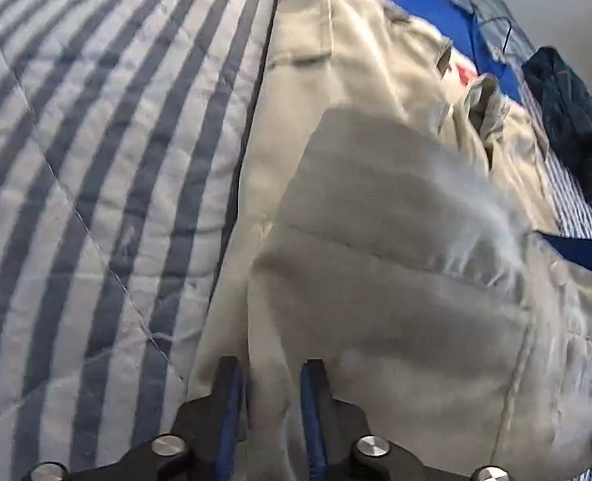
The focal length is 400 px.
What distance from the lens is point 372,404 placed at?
0.404ft

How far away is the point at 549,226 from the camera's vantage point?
0.294 meters

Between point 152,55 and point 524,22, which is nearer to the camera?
point 152,55

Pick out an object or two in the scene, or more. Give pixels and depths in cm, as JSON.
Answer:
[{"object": "dark blue garment", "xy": [583, 147], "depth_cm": 44.2}]

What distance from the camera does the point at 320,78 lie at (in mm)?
202

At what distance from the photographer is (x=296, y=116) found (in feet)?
0.610

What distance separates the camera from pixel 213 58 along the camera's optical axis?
200 mm

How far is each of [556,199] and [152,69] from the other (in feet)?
1.389

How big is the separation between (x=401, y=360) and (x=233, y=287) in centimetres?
6.4

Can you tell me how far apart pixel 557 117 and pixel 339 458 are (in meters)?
0.591

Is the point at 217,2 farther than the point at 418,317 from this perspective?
Yes

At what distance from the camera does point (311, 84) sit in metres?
0.199

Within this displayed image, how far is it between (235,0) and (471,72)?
0.869ft

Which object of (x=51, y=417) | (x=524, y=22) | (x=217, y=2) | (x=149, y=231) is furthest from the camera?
(x=524, y=22)

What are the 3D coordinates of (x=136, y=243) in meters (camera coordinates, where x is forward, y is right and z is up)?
(0.141, -0.060, 0.000)

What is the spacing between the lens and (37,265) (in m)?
0.119

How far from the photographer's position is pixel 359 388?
0.123m

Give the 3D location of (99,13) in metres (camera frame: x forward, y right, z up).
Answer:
(0.176, -0.107, 0.131)
